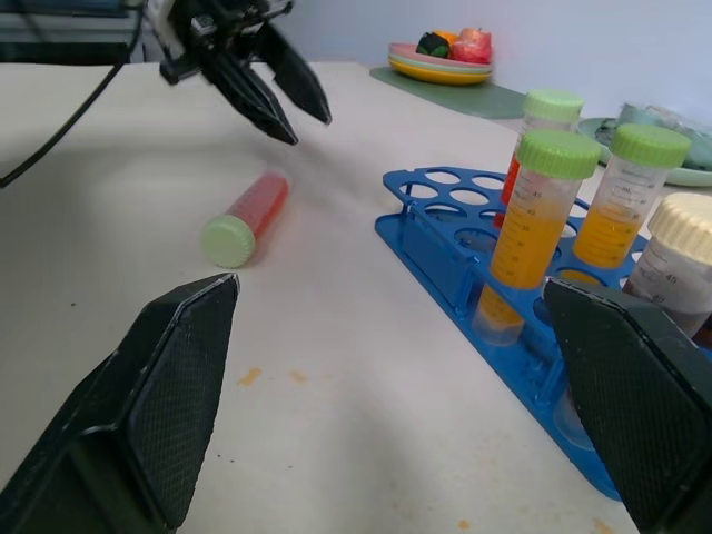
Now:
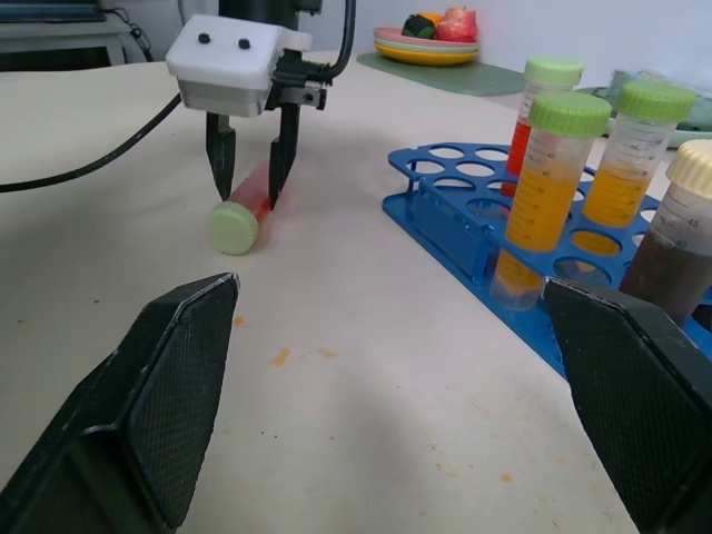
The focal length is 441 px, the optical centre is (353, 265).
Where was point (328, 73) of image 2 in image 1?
moved
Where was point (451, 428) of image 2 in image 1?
[414, 466]
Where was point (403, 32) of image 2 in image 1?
[417, 49]
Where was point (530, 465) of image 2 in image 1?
[490, 511]
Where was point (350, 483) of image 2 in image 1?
[304, 516]
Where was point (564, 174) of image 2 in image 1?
[550, 213]
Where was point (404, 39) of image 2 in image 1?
[418, 56]
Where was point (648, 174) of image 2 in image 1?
[639, 217]
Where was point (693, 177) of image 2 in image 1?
[672, 233]
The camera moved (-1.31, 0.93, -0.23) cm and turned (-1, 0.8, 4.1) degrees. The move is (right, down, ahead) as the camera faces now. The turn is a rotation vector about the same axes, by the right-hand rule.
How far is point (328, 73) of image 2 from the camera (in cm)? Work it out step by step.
Same point in image 1: it moved, so can't triangulate
Depth: about 25.4 cm
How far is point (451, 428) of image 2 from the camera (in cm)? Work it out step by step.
Same point in image 1: (414, 466)
Lens distortion: small
Corrected for the turn = (414, 466) rotated by (1, -0.8, -4.1) degrees = (421, 452)
Shift in x = 421 - 451 = -30 px
Pixels from centre = 421 - 353 = 68 px
Depth = (focal length * move right - pixels from centre * move ahead) / shift = (441 * (-1.31) - 68 * (-0.23)) / (-30) = (-577.71 - (-15.64)) / (-30) = -562.07 / (-30) = 18.7 cm
